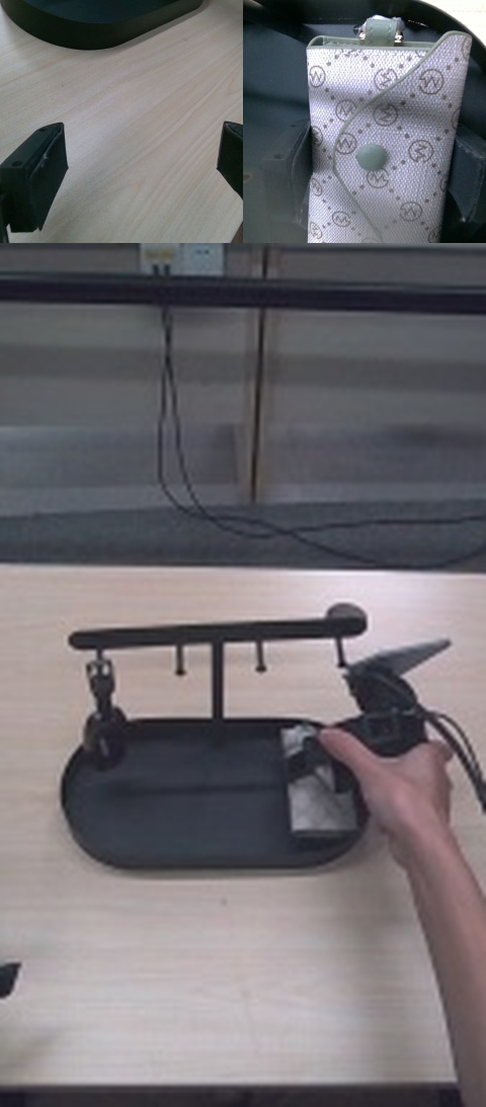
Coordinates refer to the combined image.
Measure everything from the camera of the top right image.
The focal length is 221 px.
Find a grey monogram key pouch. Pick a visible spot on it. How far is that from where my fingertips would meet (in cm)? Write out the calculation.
Where the fingertips would meet: pixel (371, 134), depth ≈ 11.2 cm
Grey monogram key pouch: pixel (383, 137), depth ≈ 7.5 cm
Ahead = object depth - fingertip depth = 7.5 - 11.2 = -3.7 cm
Right of the fingertips ≈ 0.1 cm
Down from the fingertips ≈ -0.1 cm
Straight-line distance = √(ahead² + right² + down²) = √((-3.7)² + 0.1² + (-0.1)²) = 3.7 cm
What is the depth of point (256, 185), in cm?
6.2
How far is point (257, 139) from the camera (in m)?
0.185
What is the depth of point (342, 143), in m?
0.078
